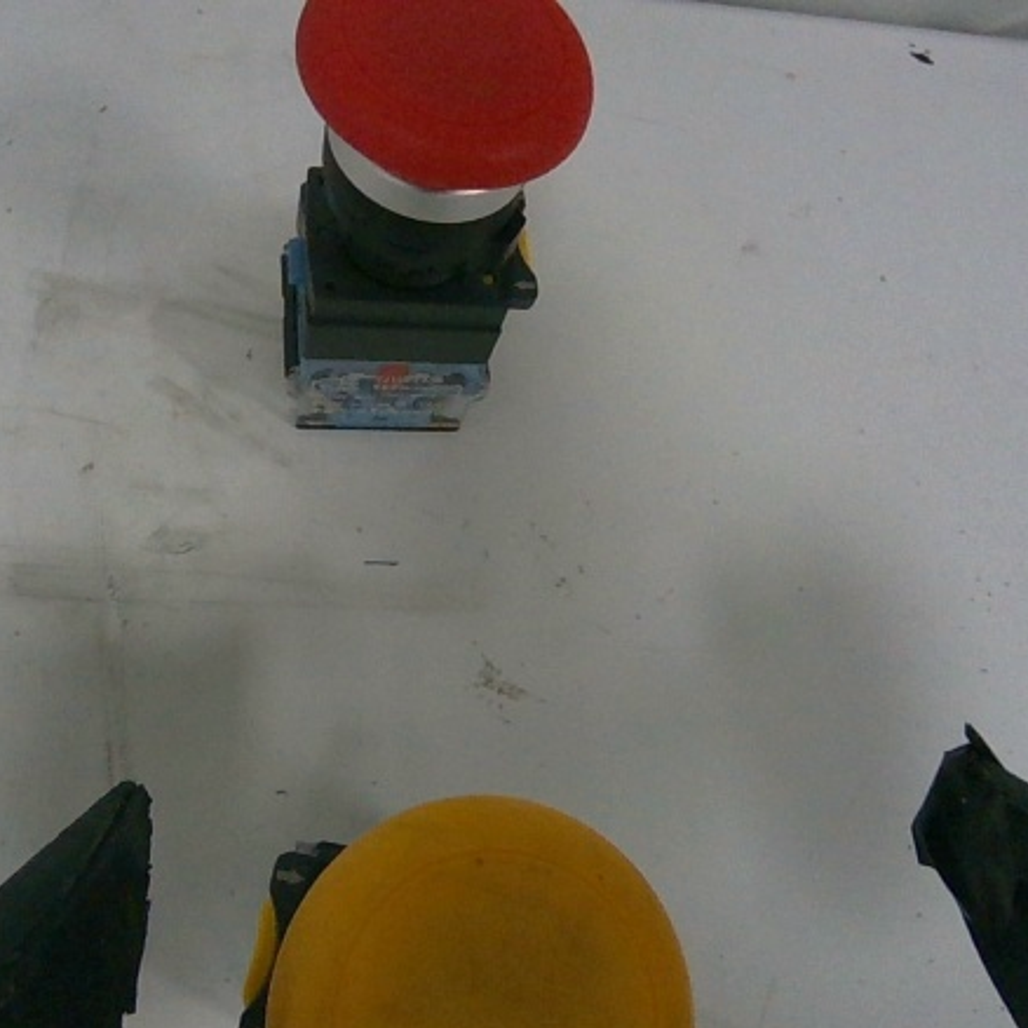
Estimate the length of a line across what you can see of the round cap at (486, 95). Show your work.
True span ≈ 3.5 cm
Edges: (310, 95), (590, 95)
Apparent span = 590 − 310 = 280 px
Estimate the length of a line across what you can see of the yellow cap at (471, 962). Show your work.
True span ≈ 3.6 cm
Edges: (278, 962), (681, 962)
Apparent span = 681 − 278 = 403 px
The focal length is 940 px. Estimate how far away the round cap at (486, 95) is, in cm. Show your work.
Depth = focal length × true span / apparent span = 940 × 3.5 / 280 = 11.8 cm
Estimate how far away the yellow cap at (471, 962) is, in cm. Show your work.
Depth = focal length × true span / apparent span = 940 × 3.6 / 403 = 8.4 cm
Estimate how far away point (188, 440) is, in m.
0.17
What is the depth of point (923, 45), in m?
0.25
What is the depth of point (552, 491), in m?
0.18
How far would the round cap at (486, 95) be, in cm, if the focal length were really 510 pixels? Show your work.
Depth = focal length × true span / apparent span = 510 × 3.5 / 280 = 6.4 cm
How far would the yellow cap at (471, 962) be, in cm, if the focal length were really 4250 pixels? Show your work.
Depth = focal length × true span / apparent span = 4250 × 3.6 / 403 = 38.0 cm
